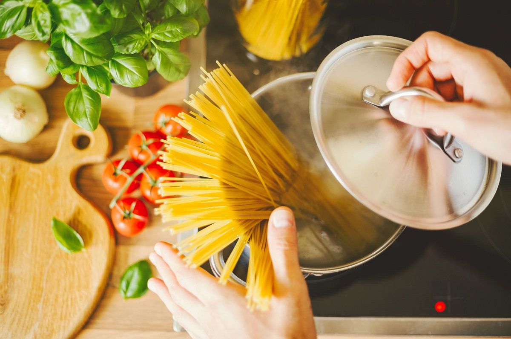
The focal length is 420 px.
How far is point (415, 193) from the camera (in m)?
0.356
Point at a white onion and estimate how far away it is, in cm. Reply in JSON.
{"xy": [29, 65], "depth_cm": 46.6}
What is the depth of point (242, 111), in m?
0.377
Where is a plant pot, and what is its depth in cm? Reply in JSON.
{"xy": [145, 87], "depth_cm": 48.0}
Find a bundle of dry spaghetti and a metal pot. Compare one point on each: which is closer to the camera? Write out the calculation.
Bundle of dry spaghetti: at (236, 181), depth ≈ 36.2 cm
Metal pot: at (311, 230), depth ≈ 40.8 cm
Comparison: 36.2 < 40.8
Closer: bundle of dry spaghetti
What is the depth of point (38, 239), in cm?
47.1
